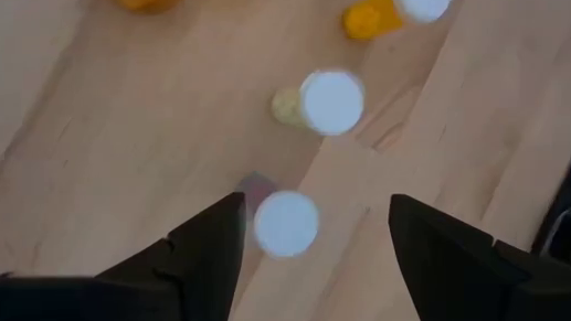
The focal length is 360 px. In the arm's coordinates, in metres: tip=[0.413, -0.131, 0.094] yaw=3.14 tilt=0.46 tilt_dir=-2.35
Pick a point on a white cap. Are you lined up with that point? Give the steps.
White cap: at (285, 228)
Going straight down, the gripper lands at: (283, 194)
Error right in the image ≈ 0.000 m
Error up in the image ≈ -0.014 m
Image right, in the arm's axes = (cos(yaw), sin(yaw)) = (cos(3.14), sin(3.14)) = (-1.000, 0.002)
Image up, in the arm's axes = (-sin(yaw), cos(yaw)) = (-0.002, -1.000)
Move = error right × image right + error up × image up = 0.000 × (-1.000, 0.002) + (-0.014) × (-0.002, -1.000) = (0.000, 0.014) m
New position = tip + move = (0.413, -0.131) + (0.000, 0.014) = (0.413, -0.117) m
Distance to move = √(0.000² + 0.014²) = 0.014 m
Lined up (within 0.02 m)? 0.014 < 0.02, so yes
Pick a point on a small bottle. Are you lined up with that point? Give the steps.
Small bottle: at (409, 2)
Going straight down, the gripper lands at: (283, 194)
Error right in the image ≈ 0.054 m
Error up in the image ≈ 0.081 m
Image right, in the arm's axes = (cos(yaw), sin(yaw)) = (cos(3.14), sin(3.14)) = (-1.000, 0.002)
Image up, in the arm's axes = (-sin(yaw), cos(yaw)) = (-0.002, -1.000)
Move = error right × image right + error up × image up = 0.054 × (-1.000, 0.002) + 0.081 × (-0.002, -1.000) = (-0.054, -0.081) m
New position = tip + move = (0.413, -0.131) + (-0.054, -0.081) = (0.359, -0.212) m
Distance to move = √((-0.054)² + (-0.081)²) = 0.097 m
Lined up (within 0.02 m)? 0.097 ≥ 0.02, so no
